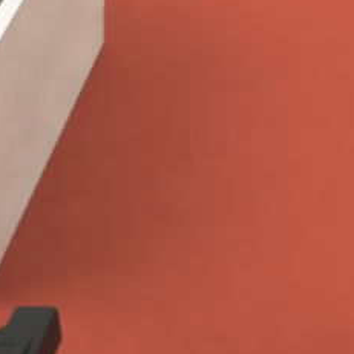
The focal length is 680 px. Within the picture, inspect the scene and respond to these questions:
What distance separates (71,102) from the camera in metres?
0.226

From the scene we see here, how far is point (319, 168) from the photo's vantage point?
23.0 cm

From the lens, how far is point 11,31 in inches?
5.88

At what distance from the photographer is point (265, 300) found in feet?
0.682

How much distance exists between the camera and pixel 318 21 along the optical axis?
260mm

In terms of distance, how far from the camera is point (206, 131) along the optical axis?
23.2 centimetres

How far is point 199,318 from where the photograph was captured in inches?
8.03
